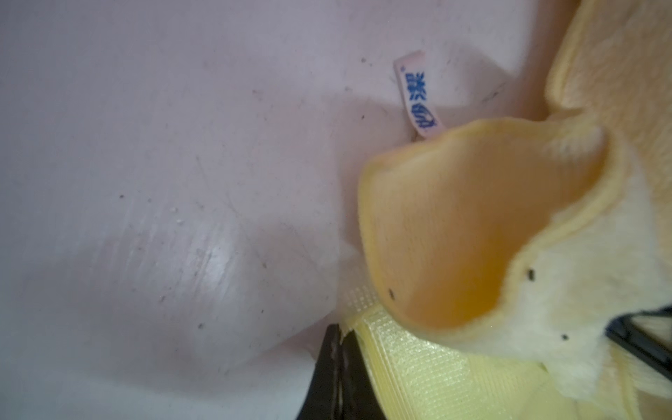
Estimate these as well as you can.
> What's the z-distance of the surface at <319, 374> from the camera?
around 2.7 inches
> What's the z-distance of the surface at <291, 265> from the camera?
around 3.6 inches
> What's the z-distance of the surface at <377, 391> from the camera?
around 4.3 inches
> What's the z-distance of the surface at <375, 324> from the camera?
around 4.1 inches
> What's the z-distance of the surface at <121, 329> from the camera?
around 3.3 inches
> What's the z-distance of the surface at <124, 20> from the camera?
around 2.7 inches
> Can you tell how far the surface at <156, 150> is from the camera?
around 3.0 inches
